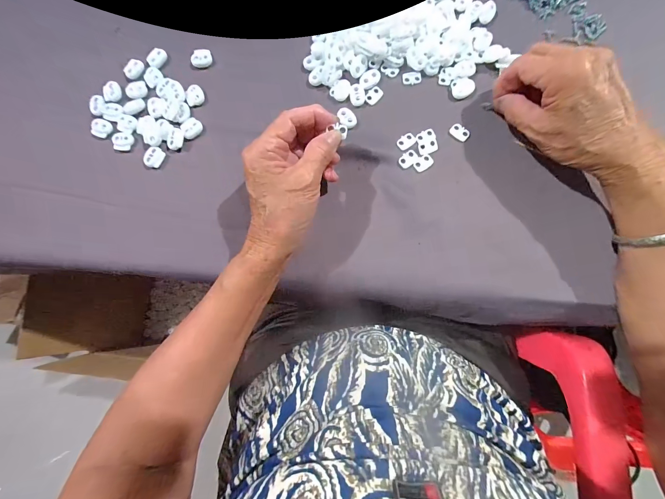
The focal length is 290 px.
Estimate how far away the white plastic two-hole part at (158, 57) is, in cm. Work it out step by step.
Opposite edges: (164, 50), (150, 66)
True size ≈ 2.3 cm
Size in the image = √((164 − 150)² + (66 − 50)²) = 21 px
Depth = focal length × true size ÷ size in the image = 290 × 2.3 ÷ 21 = 31.8 cm
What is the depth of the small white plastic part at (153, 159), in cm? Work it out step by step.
Opposite edges: (159, 147), (148, 167)
True size ≈ 2.4 cm
Size in the image = √((159 − 148)² + (167 − 147)²) = 23 px
Depth = focal length × true size ÷ size in the image = 290 × 2.4 ÷ 23 = 30.3 cm
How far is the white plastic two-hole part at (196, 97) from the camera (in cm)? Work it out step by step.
Opposite edges: (194, 84), (194, 107)
True size ≈ 2.5 cm
Size in the image = 107 − 84 = 23 px
Depth = focal length × true size ÷ size in the image = 290 × 2.5 ÷ 23 = 31.5 cm
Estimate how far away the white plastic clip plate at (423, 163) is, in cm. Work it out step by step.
Opposite edges: (415, 169), (431, 156)
True size ≈ 2.0 cm
Size in the image = √((431 − 415)² + (169 − 156)²) = 21 px
Depth = focal length × true size ÷ size in the image = 290 × 2.0 ÷ 21 = 27.6 cm
